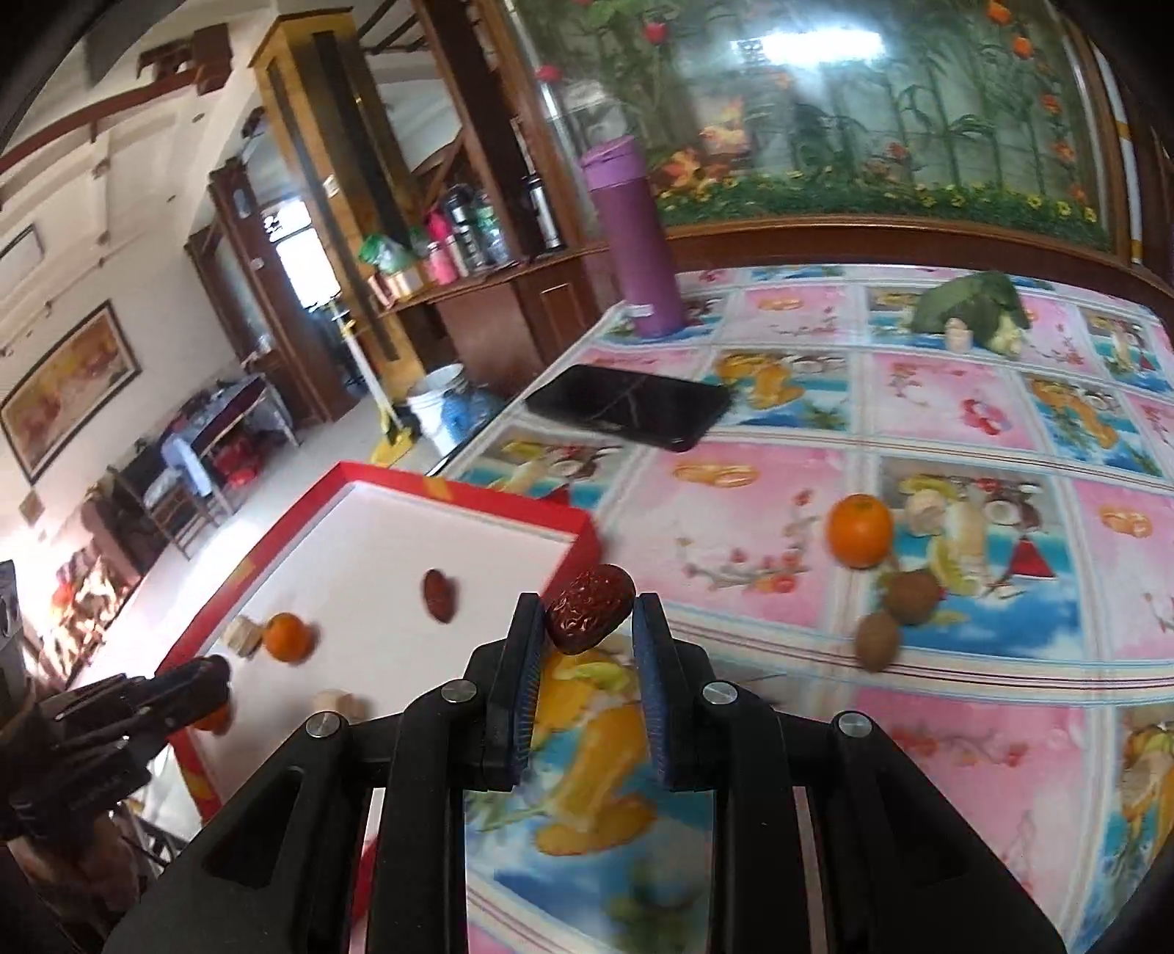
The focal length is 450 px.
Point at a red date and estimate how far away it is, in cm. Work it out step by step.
Pixel: (589, 607)
Endpoints: (553, 641), (627, 574)
Apparent size = √((627 - 553)² + (641 - 574)²) = 100 px
Physical size ≈ 2.8 cm
Depth = focal length · physical size / apparent size = 450 · 2.8 / 100 = 12.6 cm
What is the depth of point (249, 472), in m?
3.04
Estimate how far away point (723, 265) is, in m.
1.13
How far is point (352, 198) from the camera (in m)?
1.53
